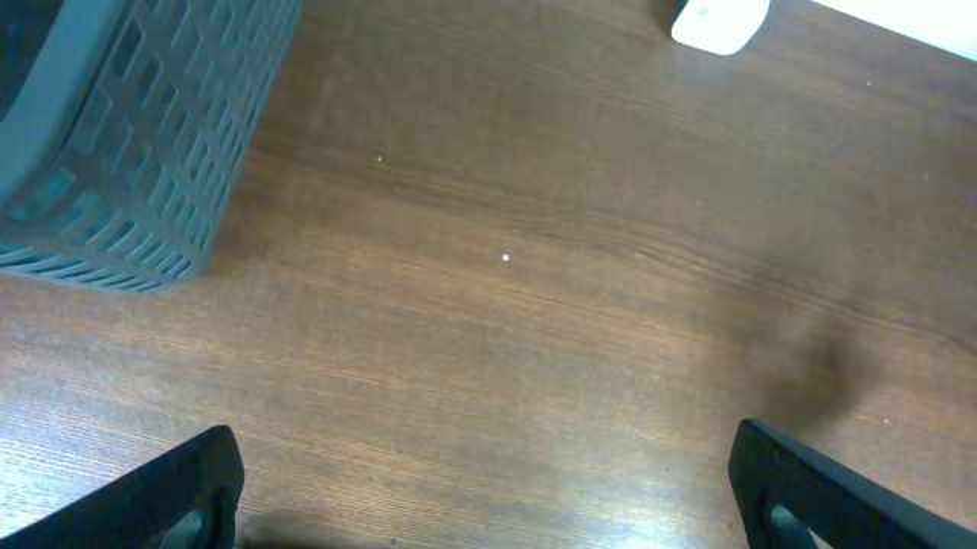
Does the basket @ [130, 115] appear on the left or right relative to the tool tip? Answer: left
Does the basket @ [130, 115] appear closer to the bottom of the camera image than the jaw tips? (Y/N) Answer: N.
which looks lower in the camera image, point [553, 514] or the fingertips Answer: Point [553, 514].
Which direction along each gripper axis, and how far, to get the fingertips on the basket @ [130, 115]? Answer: 7.0 in left, 1.5 in up, 7.1 in forward.
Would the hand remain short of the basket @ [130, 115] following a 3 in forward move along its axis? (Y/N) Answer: Y.
